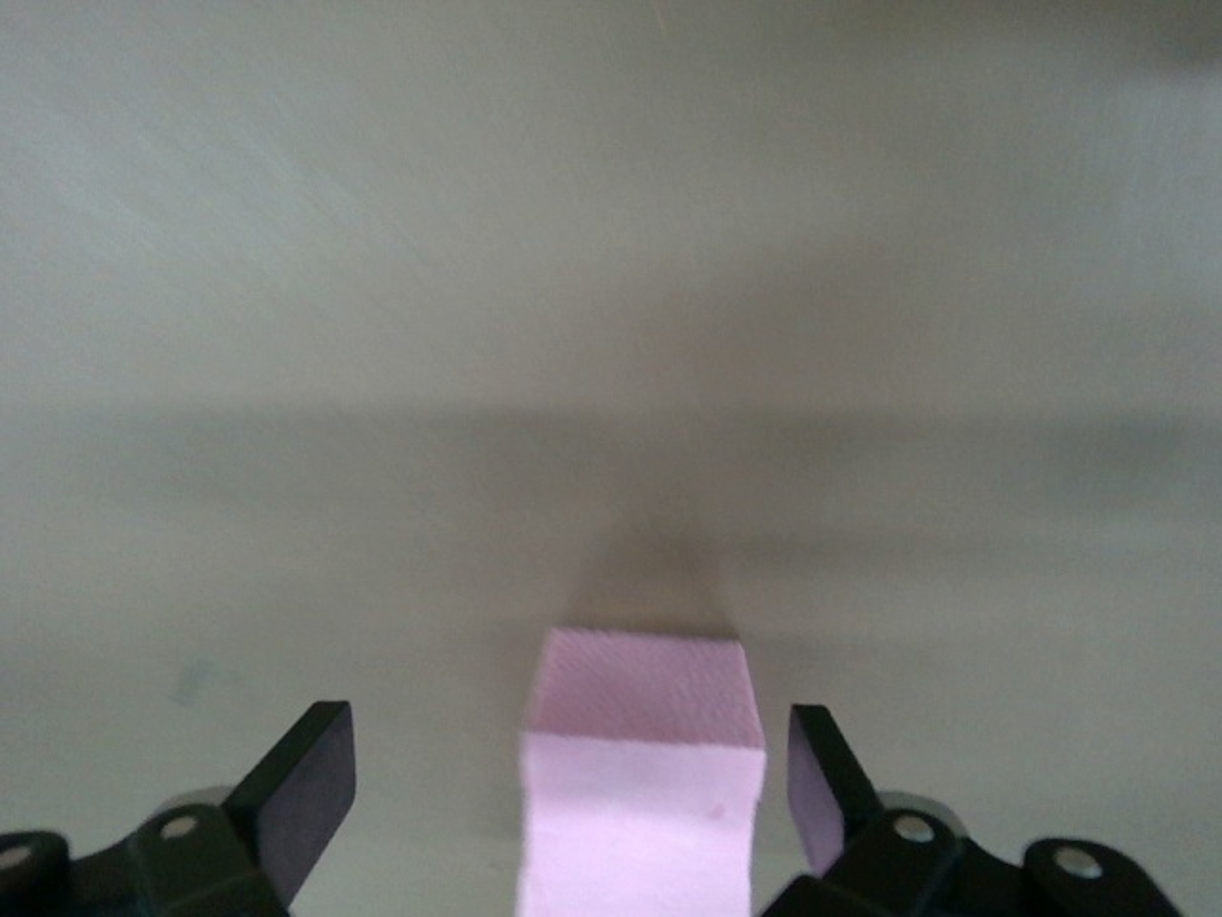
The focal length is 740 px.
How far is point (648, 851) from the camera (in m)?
0.185
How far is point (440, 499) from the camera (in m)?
0.225
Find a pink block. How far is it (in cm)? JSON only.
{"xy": [642, 765], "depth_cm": 17.9}
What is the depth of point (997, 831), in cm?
24.0
